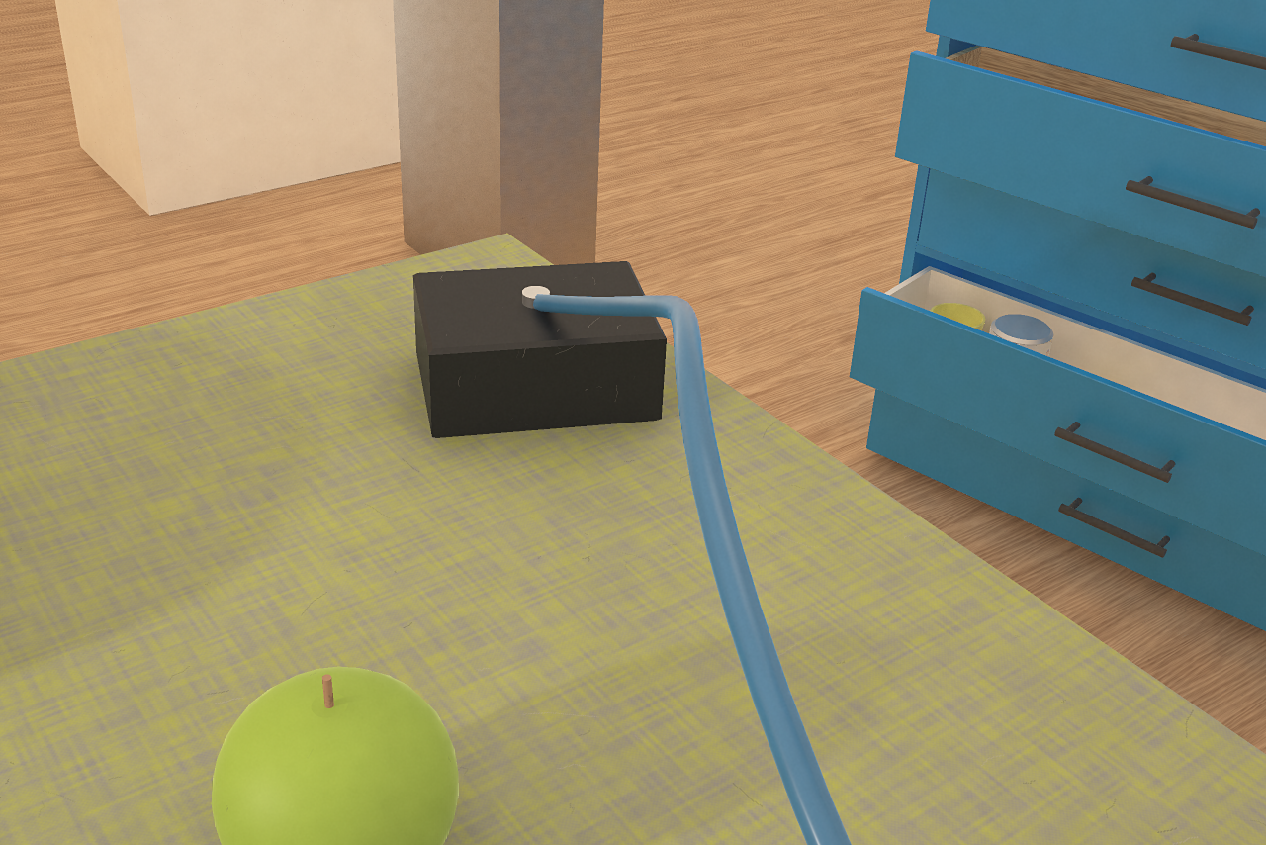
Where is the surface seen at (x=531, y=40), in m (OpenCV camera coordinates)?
(-0.145, -0.546, 2.016)

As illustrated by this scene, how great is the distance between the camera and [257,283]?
89.97 inches

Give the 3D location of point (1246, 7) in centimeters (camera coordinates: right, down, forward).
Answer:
(59.4, -40.1, 136.5)

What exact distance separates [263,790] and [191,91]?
225.1cm

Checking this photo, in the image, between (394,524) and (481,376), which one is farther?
(481,376)

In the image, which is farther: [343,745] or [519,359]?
[519,359]

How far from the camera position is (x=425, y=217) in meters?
2.33

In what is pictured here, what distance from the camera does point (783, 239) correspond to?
2517 mm

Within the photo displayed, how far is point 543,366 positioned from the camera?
23.78 inches

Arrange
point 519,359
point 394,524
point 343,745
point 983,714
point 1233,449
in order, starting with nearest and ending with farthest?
point 343,745 < point 983,714 < point 394,524 < point 519,359 < point 1233,449

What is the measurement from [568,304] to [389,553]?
0.421 ft

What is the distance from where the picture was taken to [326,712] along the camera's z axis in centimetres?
38.3

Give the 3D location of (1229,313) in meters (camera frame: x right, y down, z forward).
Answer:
(0.646, -0.118, 1.528)

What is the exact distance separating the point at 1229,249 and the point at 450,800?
126.9 cm

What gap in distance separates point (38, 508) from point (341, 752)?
249mm

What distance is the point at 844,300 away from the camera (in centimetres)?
232.8

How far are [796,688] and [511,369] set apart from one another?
193mm

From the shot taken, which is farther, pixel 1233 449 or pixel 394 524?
pixel 1233 449

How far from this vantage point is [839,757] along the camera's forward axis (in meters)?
0.46

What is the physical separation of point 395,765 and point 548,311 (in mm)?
276

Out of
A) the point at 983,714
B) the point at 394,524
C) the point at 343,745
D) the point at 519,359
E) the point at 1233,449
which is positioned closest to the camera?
the point at 343,745

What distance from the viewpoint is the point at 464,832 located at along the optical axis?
430mm

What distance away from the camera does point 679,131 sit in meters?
2.95
